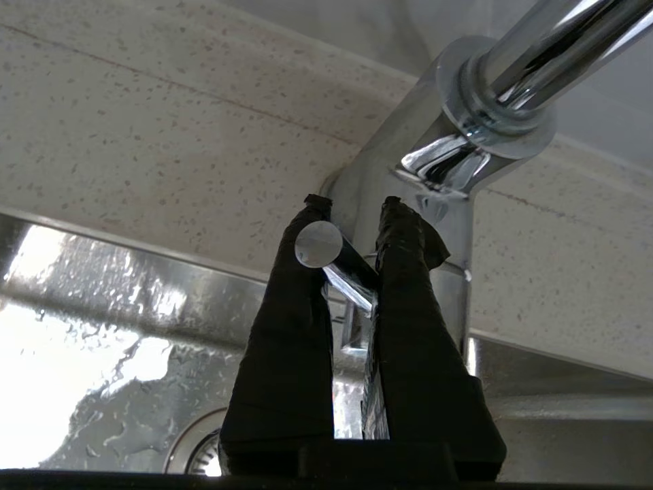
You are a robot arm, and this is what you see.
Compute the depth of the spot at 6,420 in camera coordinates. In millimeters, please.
approx. 304 mm
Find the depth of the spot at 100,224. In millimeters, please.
approx. 175 mm
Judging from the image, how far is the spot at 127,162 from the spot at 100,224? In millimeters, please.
approx. 29 mm
